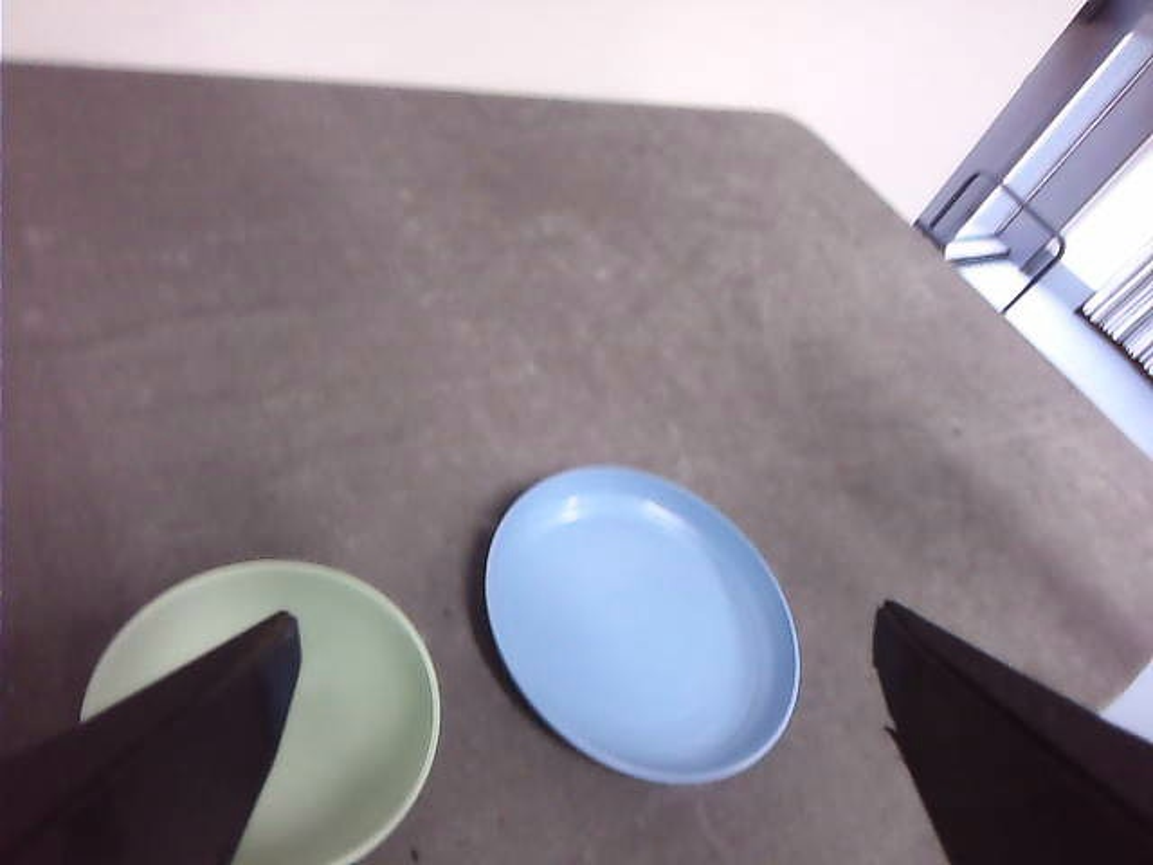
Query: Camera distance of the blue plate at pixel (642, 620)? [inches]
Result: about 19.2in
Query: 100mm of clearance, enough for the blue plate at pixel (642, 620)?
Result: no
